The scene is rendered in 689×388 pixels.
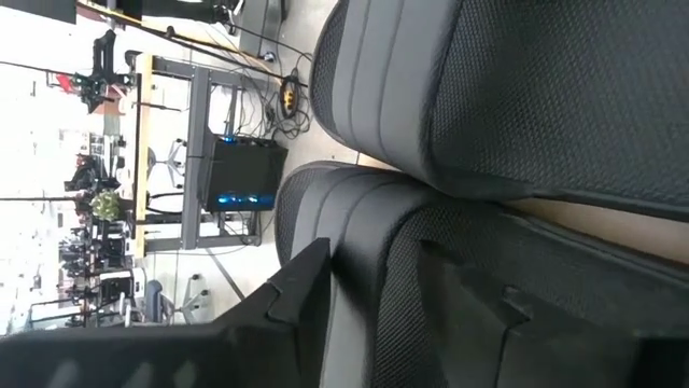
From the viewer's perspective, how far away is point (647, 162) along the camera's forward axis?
0.073 metres

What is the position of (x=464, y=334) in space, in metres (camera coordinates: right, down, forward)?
(0.026, 0.030, 0.076)

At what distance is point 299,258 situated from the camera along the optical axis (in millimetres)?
90

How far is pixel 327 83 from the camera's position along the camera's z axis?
0.165 m

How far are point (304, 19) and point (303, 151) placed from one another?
2.663 ft

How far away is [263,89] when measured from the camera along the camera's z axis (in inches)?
97.16

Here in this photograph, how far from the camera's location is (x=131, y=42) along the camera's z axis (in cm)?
221.6

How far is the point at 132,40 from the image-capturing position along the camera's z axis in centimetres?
221.1

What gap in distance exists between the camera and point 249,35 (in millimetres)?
2455

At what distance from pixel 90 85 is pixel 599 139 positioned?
2.790 meters

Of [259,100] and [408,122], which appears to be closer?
[408,122]

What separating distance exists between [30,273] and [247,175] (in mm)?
3439

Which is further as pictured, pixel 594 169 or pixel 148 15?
pixel 148 15

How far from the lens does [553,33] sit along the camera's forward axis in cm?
8.8

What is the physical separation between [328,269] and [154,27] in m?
2.539

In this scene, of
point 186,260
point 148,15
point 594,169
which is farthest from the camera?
point 186,260

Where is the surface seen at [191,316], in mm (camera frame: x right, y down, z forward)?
(-1703, 1300, 3779)
